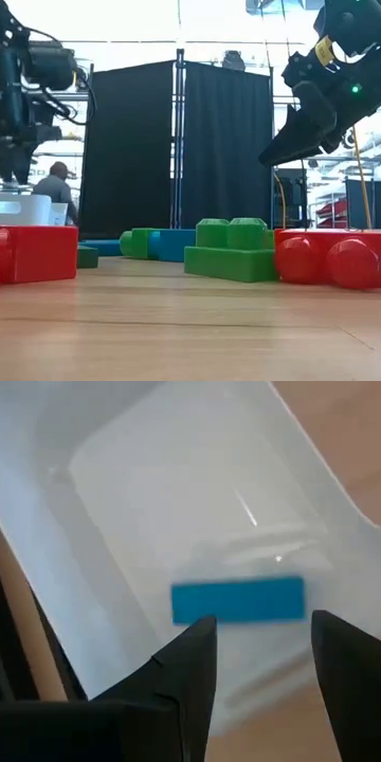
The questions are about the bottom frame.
1. Report the longest visible dimension of the thin blue bar @ 239,602. (in cm) No need to be exact.
7 cm.
2. Planning a pinch grasp: is the thin blue bar @ 239,602 narrower than the 1 cm finger gap? Write 1 for yes and 0 for no.
0
